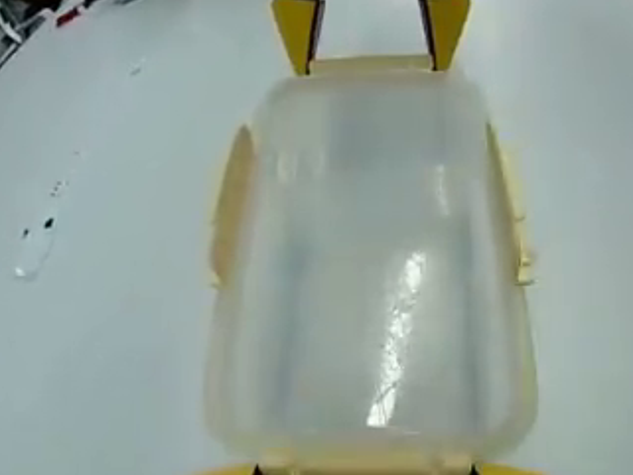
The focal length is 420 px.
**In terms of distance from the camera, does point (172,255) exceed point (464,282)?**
Yes

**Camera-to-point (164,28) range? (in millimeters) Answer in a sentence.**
From the viewpoint of this photo, point (164,28) is 486 millimetres away.

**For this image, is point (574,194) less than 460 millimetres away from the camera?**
Yes

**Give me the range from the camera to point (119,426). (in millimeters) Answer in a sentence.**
The camera sees point (119,426) at a depth of 218 millimetres.

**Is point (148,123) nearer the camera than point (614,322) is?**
No

